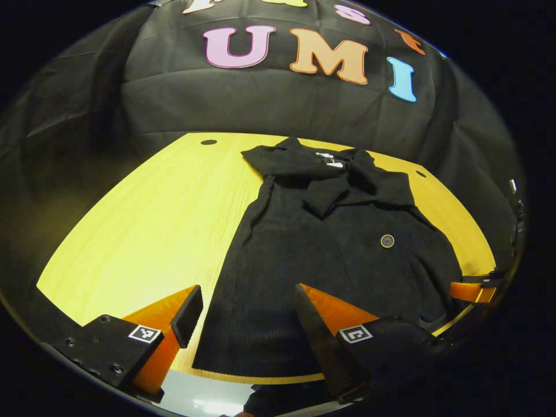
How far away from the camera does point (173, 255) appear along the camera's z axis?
0.182 metres

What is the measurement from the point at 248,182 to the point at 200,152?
0.680 ft

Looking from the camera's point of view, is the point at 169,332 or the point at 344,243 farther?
the point at 344,243

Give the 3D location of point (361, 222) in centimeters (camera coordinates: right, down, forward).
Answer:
(13.1, 2.4, 26.7)

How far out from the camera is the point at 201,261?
0.185 metres

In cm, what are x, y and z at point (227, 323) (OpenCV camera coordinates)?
(-4.0, 11.8, 13.0)

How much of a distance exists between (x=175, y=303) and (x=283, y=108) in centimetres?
75.1

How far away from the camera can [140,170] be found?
0.323 meters

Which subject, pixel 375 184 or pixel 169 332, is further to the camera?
pixel 375 184

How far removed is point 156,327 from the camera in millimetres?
60

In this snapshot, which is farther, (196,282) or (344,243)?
(344,243)

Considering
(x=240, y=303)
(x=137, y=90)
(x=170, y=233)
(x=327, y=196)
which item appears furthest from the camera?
(x=137, y=90)

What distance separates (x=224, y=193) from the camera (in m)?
0.291

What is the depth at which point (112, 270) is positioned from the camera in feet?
0.459

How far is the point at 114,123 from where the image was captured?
461 millimetres

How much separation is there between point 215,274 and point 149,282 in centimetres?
7.7

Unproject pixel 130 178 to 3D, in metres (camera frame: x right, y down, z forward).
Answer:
(-0.311, -0.076, 0.294)

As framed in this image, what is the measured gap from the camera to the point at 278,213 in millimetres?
260

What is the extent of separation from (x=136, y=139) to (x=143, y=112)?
6.20 inches

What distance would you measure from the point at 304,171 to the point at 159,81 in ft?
2.512

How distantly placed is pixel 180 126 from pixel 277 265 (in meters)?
0.749

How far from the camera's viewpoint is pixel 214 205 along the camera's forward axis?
0.265 m

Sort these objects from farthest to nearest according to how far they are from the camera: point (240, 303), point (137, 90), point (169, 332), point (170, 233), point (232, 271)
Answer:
1. point (137, 90)
2. point (170, 233)
3. point (232, 271)
4. point (240, 303)
5. point (169, 332)
